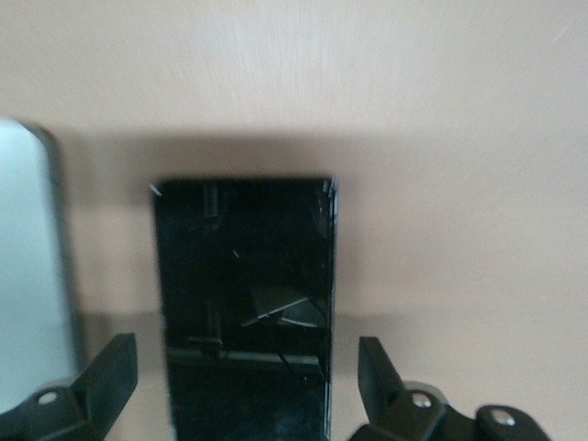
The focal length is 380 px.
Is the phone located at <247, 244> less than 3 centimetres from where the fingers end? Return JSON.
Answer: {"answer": false}
